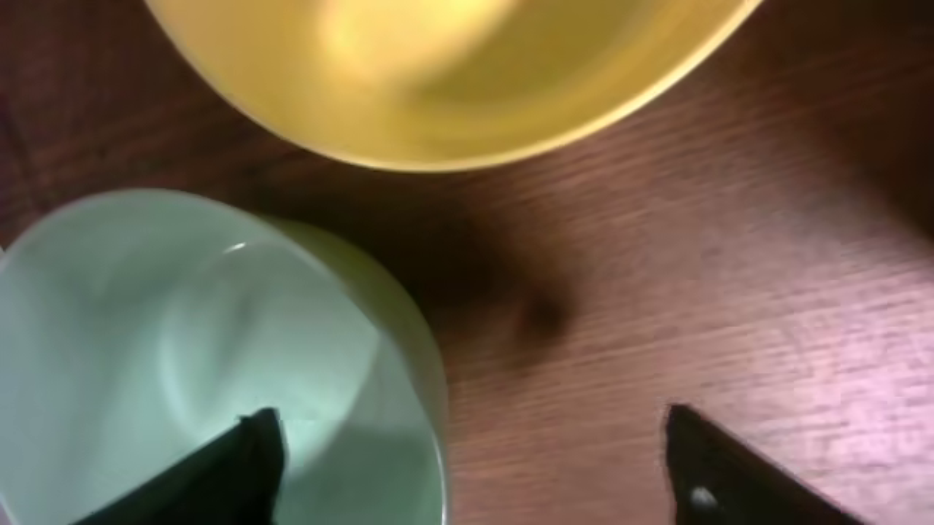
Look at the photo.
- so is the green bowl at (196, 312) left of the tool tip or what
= yes
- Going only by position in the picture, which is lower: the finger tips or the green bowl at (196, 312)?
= the finger tips
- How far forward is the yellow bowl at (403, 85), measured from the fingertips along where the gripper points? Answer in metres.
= 0.057
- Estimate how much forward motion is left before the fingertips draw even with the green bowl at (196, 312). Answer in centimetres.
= 5.7
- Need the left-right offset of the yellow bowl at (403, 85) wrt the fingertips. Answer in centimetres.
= 1.5 to the left
